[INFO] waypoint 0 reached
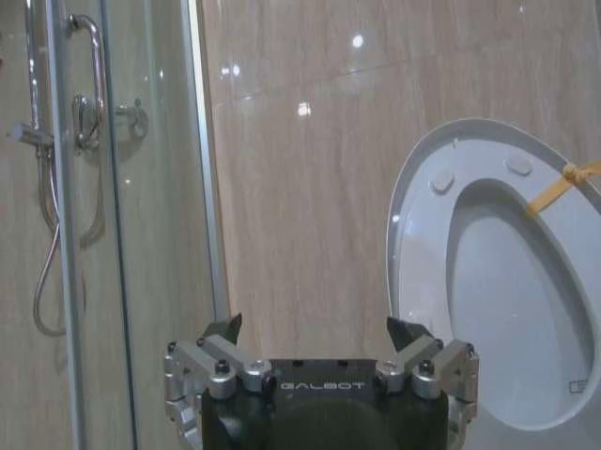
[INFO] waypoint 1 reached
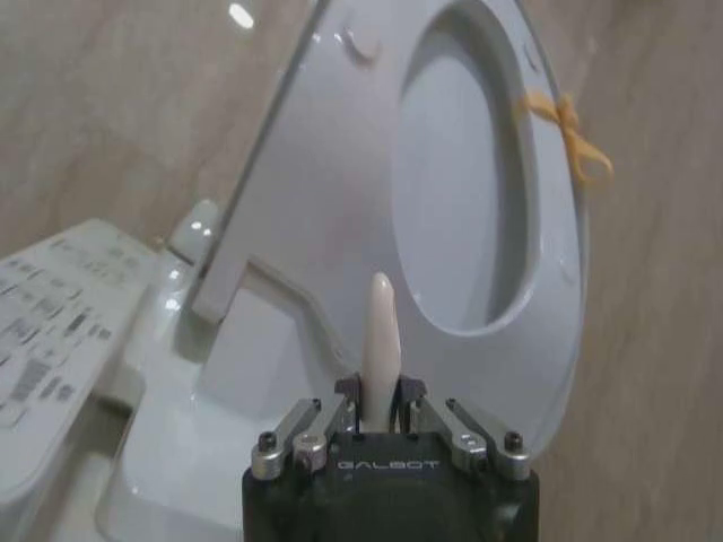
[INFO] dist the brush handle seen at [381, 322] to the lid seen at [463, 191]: 29.0 cm
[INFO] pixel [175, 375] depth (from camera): 27.5 cm
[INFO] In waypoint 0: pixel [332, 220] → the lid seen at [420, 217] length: 30.8 cm
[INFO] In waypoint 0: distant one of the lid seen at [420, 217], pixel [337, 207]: Pixel [337, 207]
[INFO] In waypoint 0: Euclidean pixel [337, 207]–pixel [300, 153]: 15.7 cm
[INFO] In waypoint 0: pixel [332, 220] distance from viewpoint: 82.5 cm
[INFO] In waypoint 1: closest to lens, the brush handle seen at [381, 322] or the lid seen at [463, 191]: The brush handle
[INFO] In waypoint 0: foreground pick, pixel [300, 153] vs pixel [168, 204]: Pixel [168, 204]
